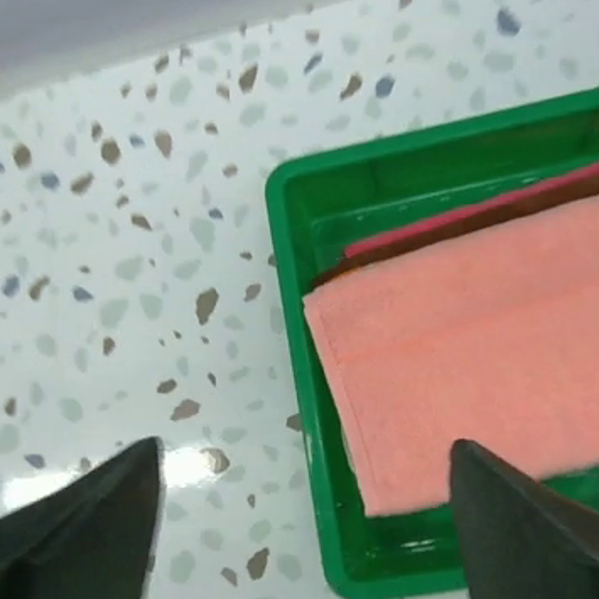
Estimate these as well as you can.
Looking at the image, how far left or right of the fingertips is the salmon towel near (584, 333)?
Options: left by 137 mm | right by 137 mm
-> right by 137 mm
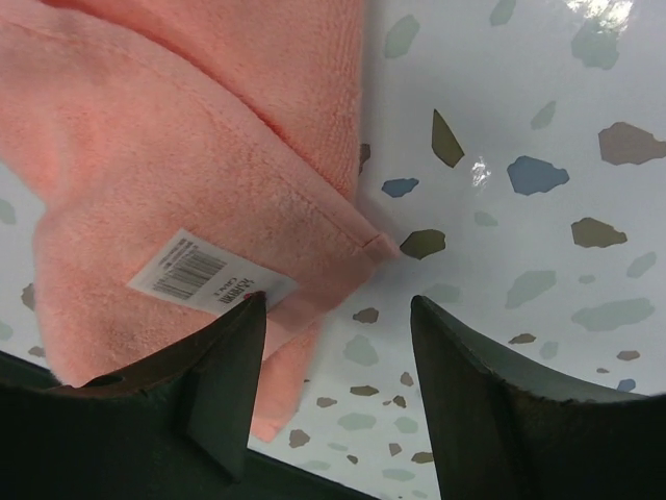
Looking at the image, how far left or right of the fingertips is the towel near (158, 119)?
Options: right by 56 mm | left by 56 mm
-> left by 56 mm
